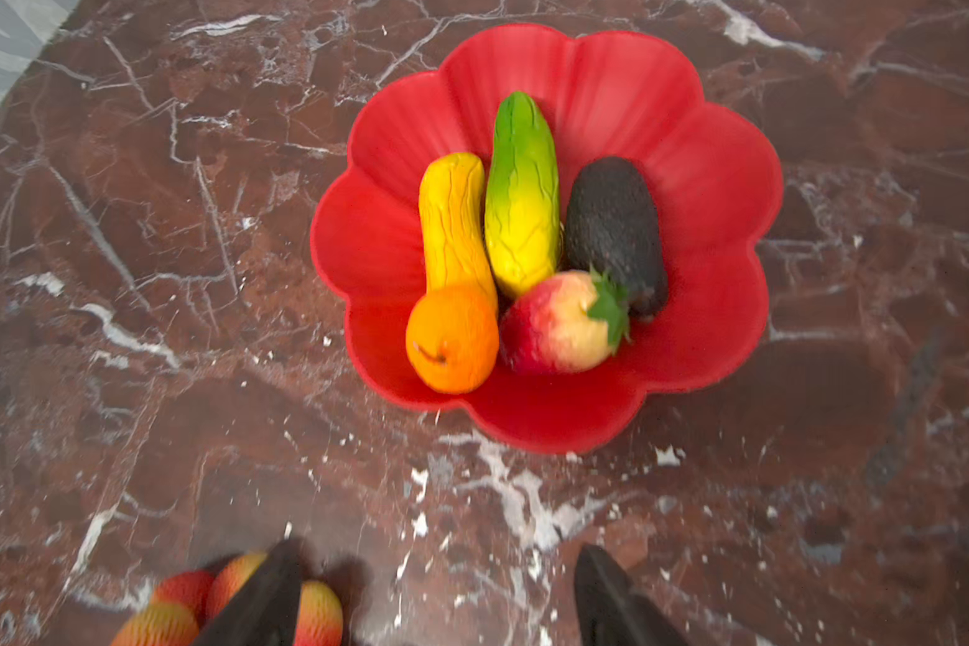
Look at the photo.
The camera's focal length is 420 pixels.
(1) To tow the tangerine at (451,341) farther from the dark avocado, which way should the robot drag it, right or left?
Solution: left
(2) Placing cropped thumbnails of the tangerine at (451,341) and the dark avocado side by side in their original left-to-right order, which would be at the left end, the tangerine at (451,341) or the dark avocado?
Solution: the tangerine
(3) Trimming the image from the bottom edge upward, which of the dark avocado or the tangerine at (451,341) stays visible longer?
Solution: the dark avocado
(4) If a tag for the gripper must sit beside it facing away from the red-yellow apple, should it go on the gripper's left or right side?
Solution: left
